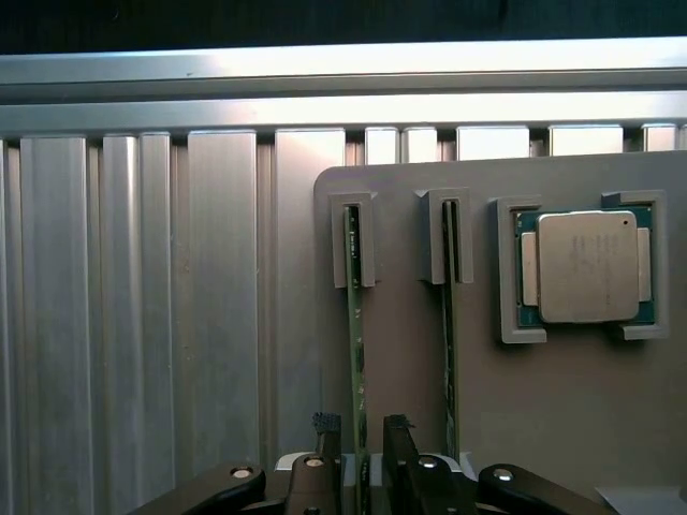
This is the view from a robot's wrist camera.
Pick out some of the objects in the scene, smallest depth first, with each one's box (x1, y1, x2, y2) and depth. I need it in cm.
- green RAM stick: [442, 201, 459, 459]; 15.3 cm
- green RAM stick: [345, 206, 369, 515]; 15.8 cm
- silver CPU processor: [522, 210, 641, 324]; 16.2 cm
- gray plastic tray: [313, 152, 687, 496]; 17.7 cm

